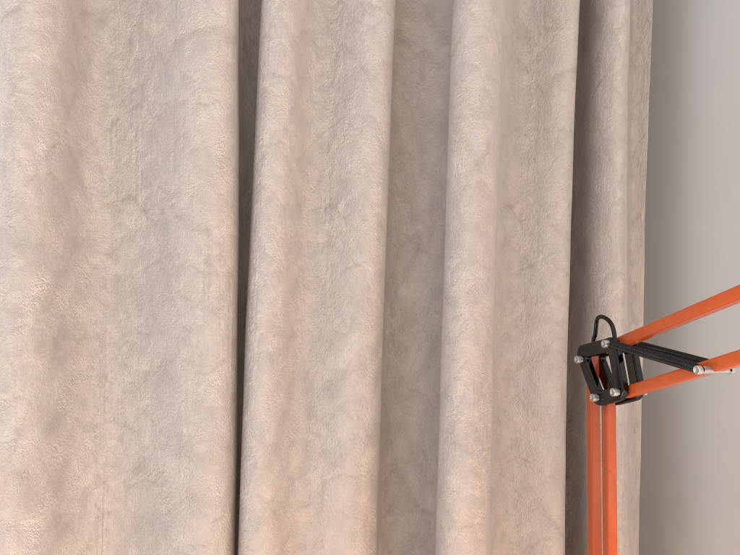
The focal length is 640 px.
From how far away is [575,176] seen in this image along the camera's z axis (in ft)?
2.33

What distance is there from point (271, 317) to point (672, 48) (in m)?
0.54

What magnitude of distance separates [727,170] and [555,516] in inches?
15.2

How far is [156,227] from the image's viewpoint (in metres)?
0.58

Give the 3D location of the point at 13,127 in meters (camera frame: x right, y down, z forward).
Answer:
(-0.28, -0.12, 0.51)

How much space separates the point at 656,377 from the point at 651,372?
321 millimetres

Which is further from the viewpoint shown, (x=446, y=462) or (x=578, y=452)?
(x=578, y=452)

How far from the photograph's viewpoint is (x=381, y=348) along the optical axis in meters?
0.63

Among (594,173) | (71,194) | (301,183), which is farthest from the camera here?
(594,173)

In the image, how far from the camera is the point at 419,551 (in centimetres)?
68

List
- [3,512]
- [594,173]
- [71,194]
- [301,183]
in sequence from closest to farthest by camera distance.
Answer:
[3,512] → [71,194] → [301,183] → [594,173]

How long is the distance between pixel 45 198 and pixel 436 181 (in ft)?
1.23

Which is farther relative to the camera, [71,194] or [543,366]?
[543,366]

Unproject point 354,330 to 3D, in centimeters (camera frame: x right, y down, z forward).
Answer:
(-1, 5, 61)

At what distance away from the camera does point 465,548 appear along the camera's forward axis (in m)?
0.58

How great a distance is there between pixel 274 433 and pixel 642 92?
1.66 feet

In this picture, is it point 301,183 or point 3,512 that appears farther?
point 301,183

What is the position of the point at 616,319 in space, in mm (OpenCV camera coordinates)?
(246, 44, 640)

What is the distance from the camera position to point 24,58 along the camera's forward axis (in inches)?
20.0

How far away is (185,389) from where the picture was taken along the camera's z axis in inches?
22.3

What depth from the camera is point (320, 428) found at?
0.61m

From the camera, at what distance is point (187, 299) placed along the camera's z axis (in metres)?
0.57

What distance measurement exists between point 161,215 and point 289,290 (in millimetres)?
133
